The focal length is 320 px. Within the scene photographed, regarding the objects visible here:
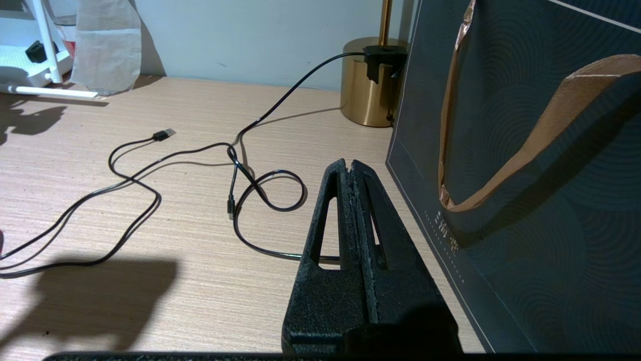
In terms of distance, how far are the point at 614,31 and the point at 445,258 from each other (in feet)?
0.829

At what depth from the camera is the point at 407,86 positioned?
384 millimetres

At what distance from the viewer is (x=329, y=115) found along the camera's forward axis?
58.1 cm

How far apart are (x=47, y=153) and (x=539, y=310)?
2.049ft

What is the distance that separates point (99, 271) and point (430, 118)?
381mm

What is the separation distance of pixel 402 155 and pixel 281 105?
0.880 feet

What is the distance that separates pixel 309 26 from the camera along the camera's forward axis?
0.579 m

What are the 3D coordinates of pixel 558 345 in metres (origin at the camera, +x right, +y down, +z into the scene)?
(0.157, 0.109, 0.214)

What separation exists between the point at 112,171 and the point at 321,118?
0.331 m

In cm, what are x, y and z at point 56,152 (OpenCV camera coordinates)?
(-39.3, -4.4, 47.3)

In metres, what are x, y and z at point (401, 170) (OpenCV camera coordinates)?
(0.106, -0.016, 0.434)

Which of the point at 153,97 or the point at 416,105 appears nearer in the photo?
the point at 416,105

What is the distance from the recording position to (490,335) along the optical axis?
0.941 ft

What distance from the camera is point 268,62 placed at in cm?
63.1

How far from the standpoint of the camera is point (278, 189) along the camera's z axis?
1.424ft

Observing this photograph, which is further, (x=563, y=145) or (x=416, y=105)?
(x=416, y=105)

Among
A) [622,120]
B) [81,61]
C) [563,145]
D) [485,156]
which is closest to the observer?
[622,120]

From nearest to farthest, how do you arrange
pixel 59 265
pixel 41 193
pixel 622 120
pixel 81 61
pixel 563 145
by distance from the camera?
pixel 622 120 → pixel 563 145 → pixel 59 265 → pixel 41 193 → pixel 81 61

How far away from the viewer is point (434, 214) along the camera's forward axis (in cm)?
36.9

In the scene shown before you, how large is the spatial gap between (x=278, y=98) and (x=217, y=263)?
36.4 centimetres

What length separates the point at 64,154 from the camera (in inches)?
18.57

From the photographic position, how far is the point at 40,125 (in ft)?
1.720

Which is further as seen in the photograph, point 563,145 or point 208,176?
point 208,176
